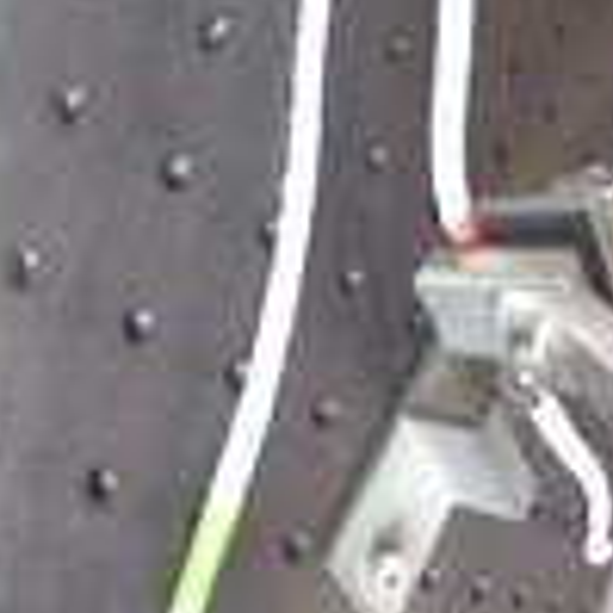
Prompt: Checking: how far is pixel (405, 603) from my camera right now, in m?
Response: Somewhere near 0.168 meters.

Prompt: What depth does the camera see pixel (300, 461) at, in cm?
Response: It's 15.0 centimeters away.

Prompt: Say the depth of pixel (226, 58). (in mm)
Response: 136 millimeters from the camera.

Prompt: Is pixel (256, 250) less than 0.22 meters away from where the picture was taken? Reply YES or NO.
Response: YES

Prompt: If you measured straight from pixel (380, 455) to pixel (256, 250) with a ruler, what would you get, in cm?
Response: 5.1 centimeters or so.

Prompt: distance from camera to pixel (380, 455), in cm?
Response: 16.1 centimeters.

